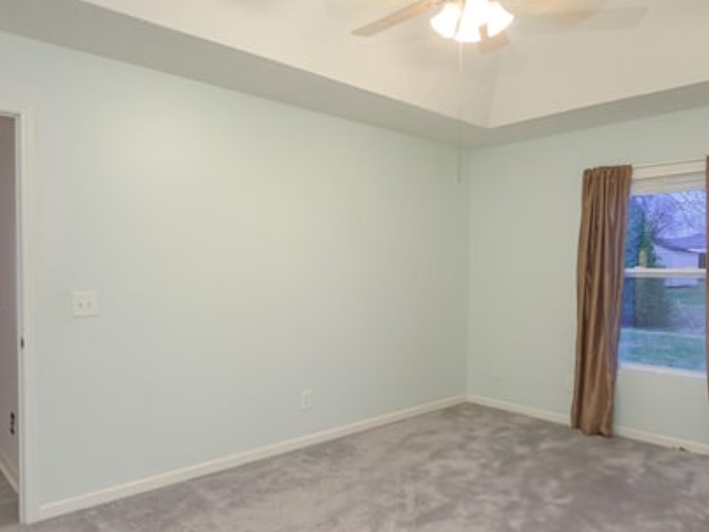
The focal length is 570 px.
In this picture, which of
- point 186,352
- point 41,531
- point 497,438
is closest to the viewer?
point 41,531

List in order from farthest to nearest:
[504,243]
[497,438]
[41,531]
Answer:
[504,243]
[497,438]
[41,531]

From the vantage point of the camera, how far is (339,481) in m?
3.27

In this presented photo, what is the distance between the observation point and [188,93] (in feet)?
11.0

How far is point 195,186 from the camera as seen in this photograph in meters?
3.38

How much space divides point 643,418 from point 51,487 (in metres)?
3.85

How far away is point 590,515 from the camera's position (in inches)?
111

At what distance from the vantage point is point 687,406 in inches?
151

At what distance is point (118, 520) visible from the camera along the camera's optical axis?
9.09 ft

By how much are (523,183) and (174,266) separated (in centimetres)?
295

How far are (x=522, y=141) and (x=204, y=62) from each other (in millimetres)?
2769

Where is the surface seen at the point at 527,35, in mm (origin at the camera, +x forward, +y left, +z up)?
(3842, -1143, 1504)

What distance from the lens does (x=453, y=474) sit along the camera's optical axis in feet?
11.1

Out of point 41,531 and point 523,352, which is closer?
point 41,531

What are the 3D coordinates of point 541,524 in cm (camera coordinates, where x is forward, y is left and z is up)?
(273, -93, -129)

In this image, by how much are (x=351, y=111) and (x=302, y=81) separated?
0.66 metres

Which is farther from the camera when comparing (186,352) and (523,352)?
(523,352)

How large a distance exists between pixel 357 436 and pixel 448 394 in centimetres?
120

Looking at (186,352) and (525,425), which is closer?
(186,352)

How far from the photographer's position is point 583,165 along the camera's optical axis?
4430 mm

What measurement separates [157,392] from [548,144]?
3479 millimetres

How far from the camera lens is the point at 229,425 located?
11.5 feet

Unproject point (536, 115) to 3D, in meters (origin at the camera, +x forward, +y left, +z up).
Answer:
(4.11, -1.30, 1.07)
